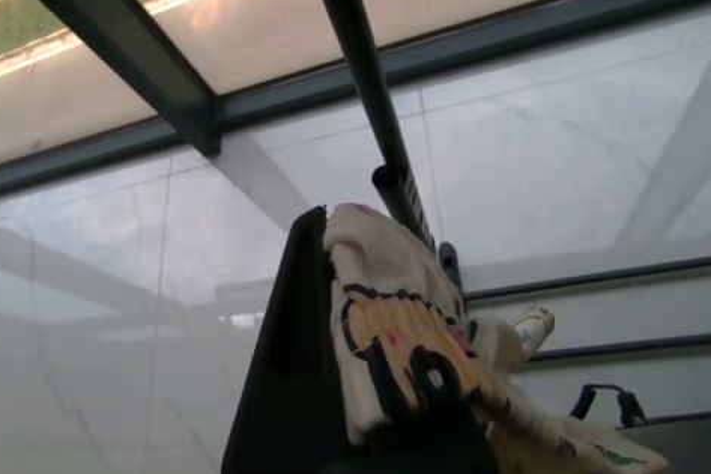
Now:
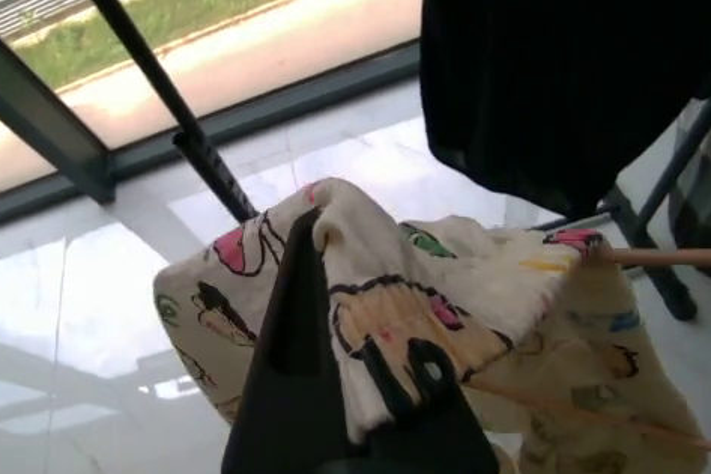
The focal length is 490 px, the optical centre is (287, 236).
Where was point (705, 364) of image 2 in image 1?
out of view
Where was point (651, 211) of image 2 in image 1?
out of view
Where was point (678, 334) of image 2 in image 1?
out of view
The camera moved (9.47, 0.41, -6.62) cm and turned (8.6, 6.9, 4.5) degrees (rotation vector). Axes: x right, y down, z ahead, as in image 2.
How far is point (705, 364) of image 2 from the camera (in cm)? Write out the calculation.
Same point in image 1: out of view, so can't triangulate
Depth by eye ≈ 75.9 cm
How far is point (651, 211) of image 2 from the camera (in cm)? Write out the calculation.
Same point in image 1: out of view, so can't triangulate
Depth by eye ≈ 75.1 cm
